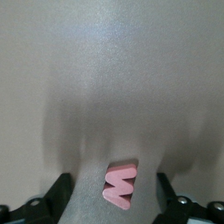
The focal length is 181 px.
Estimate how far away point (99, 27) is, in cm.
13.5
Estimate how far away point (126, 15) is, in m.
0.13
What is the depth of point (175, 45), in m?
0.14
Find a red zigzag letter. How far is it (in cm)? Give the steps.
Pixel: (120, 185)
Edge pixels: (115, 204), (122, 166)
Size in pixels = √((122 − 115)² + (204 − 166)²) = 39 px
True size ≈ 3.1 cm
Distance from the camera = focal length × true size ÷ size in pixels = 181 × 3.1 ÷ 39 = 14.4 cm
